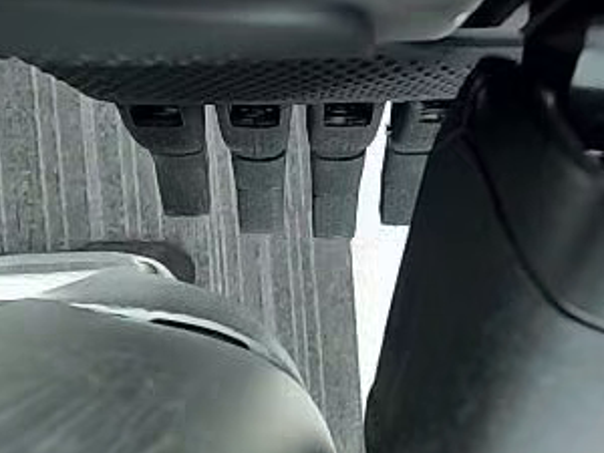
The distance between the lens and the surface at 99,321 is 3.9 in.
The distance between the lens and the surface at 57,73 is 3.4 in.
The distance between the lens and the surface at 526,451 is 2.4 in.
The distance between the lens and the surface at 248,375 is 3.9 in.
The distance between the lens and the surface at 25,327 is 3.6 in.
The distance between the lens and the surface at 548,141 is 2.1 in.
